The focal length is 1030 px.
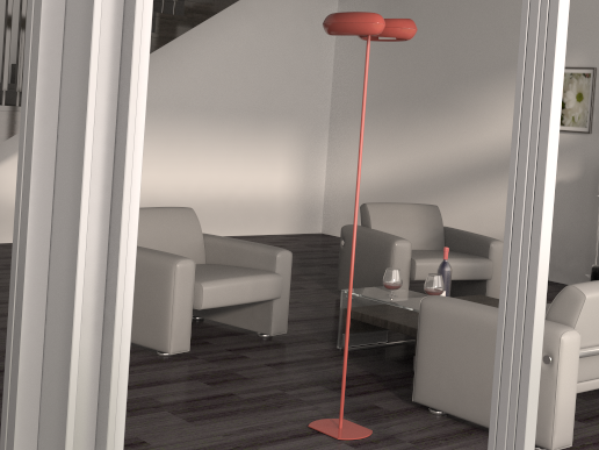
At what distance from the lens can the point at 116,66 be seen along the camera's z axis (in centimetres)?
227

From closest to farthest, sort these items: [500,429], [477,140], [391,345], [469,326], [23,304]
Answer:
[23,304] < [500,429] < [469,326] < [391,345] < [477,140]

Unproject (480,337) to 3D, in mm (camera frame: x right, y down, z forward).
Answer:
(803, 499, 4588)

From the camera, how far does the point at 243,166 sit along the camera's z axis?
10873 mm

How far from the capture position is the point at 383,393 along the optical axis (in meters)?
5.17

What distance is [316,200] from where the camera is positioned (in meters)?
11.6

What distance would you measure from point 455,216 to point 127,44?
8.08 meters

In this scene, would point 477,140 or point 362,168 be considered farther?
point 362,168

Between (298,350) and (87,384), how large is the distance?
12.1 feet

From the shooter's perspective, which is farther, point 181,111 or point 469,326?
point 181,111

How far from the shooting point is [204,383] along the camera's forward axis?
516cm

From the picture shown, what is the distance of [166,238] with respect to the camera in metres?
6.24

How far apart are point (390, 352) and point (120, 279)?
3.91 metres

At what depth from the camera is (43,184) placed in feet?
7.51

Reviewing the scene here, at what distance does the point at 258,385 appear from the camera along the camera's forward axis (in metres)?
5.18

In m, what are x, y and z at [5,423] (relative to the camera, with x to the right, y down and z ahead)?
(-0.65, 0.44, 2.37)

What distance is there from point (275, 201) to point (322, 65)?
1606 millimetres

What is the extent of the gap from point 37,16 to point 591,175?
7.31 meters

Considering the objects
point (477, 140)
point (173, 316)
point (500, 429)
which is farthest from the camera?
point (477, 140)

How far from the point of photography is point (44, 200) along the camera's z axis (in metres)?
2.30

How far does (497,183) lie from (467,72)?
3.76 feet

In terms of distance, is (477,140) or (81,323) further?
(477,140)

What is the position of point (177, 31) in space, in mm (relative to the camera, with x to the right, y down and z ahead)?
(-1075, -1693, 8998)
